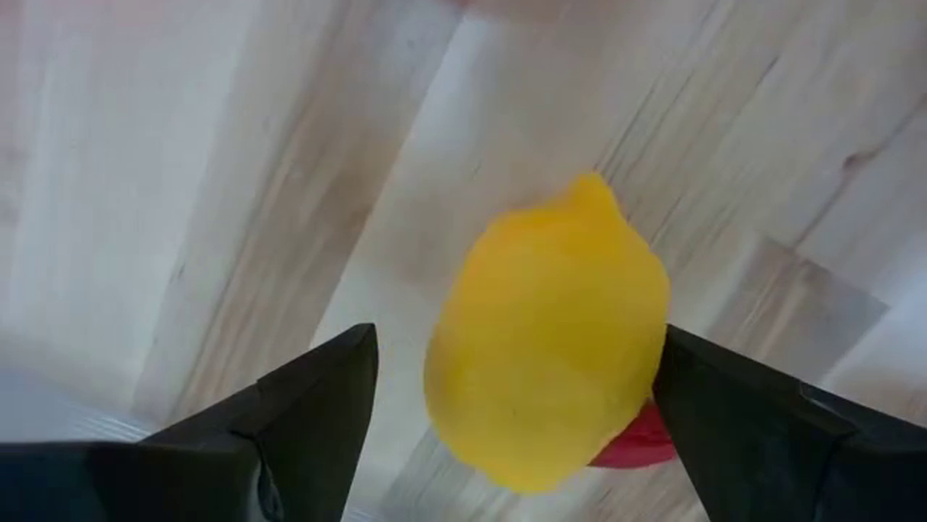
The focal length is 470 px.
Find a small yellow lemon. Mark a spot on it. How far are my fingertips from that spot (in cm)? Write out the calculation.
Where the fingertips would meet: at (511, 348), depth ≈ 11.0 cm
Small yellow lemon: at (548, 353), depth ≈ 8.8 cm
Forward = object depth − fingertip depth = 8.8 − 11.0 = -2.2 cm
Right of the fingertips ≈ 0.5 cm
Down from the fingertips ≈ -0.3 cm
Total distance = √(forward² + right² + down²) = √((-2.2)² + 0.5² + (-0.3)²) = 2.3 cm
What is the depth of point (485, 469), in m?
0.099
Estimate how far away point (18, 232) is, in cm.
13.3
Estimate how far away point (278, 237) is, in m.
0.127
